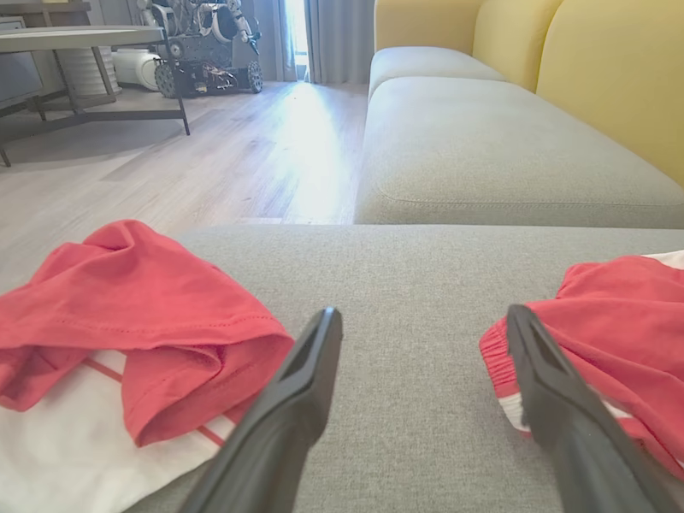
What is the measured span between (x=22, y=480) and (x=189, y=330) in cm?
9.4

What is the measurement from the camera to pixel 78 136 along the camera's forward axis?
228.2 cm

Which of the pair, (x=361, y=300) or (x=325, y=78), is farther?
(x=325, y=78)

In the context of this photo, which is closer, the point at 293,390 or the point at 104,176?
the point at 293,390

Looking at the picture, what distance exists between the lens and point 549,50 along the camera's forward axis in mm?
1369

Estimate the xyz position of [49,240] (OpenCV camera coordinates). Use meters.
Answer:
(-0.811, -0.041, 1.318)

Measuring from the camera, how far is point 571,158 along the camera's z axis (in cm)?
68.0

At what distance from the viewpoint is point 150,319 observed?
0.23 meters

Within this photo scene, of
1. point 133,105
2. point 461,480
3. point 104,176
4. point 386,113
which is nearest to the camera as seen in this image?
point 461,480

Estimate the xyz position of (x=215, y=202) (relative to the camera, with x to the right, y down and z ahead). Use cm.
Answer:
(-41.3, -17.9, 151.5)

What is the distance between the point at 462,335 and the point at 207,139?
83.70 inches

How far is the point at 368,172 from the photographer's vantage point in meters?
0.77

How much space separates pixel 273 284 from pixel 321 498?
19.6 cm

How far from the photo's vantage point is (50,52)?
2.66 metres

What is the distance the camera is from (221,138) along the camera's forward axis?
221.7 centimetres

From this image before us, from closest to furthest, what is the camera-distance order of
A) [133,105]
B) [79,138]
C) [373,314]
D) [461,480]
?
[461,480]
[373,314]
[79,138]
[133,105]

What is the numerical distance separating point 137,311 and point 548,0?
1.79 m

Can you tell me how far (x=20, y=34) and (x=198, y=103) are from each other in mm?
1245

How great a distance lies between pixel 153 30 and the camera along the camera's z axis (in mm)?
2032

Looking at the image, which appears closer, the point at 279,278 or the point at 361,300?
the point at 361,300

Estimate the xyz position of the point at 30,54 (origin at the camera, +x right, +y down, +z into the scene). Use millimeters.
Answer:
(-1579, -1033, 2441)

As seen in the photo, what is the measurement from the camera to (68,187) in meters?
1.68

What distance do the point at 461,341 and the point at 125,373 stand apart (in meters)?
0.20
